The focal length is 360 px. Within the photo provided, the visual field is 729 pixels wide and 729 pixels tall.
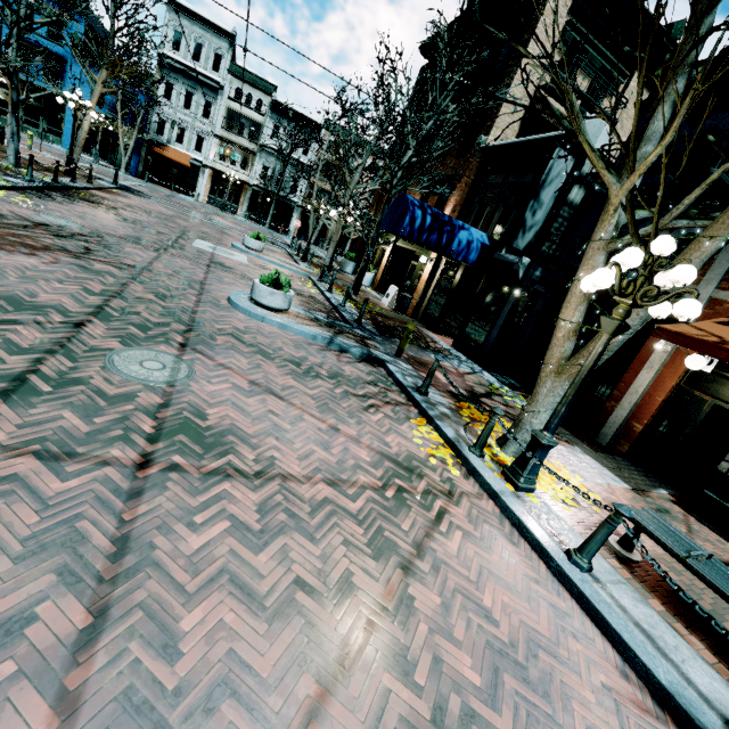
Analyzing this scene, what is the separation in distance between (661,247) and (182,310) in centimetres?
759

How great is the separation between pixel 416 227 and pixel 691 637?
1071 centimetres

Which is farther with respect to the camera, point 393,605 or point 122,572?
point 393,605

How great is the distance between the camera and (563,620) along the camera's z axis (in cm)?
346

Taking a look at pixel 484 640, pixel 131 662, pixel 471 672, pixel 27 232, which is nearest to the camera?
pixel 131 662

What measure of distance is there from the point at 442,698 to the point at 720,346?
23.8ft

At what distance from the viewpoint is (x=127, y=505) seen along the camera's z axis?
9.27 ft

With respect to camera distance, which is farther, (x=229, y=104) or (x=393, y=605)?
(x=229, y=104)

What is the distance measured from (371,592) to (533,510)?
9.52 ft

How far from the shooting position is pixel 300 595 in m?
2.69

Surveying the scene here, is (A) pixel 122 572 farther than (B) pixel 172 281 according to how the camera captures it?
No

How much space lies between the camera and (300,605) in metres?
2.62

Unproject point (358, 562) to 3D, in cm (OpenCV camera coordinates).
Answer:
(-5, 172, 316)

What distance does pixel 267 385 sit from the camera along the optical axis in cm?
556

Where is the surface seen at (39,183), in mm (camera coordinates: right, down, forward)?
(-11201, -6218, 12555)

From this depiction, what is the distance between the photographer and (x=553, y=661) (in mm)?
2994

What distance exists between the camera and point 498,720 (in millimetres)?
2412

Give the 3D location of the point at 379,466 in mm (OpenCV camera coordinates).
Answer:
(198, 1311, 4688)

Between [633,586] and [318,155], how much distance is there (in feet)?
138

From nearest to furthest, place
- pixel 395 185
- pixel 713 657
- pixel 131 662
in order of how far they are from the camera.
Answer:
pixel 131 662 < pixel 713 657 < pixel 395 185

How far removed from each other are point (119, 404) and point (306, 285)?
11.9 meters

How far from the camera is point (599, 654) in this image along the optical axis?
10.6ft

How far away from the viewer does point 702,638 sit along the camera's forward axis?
379 centimetres
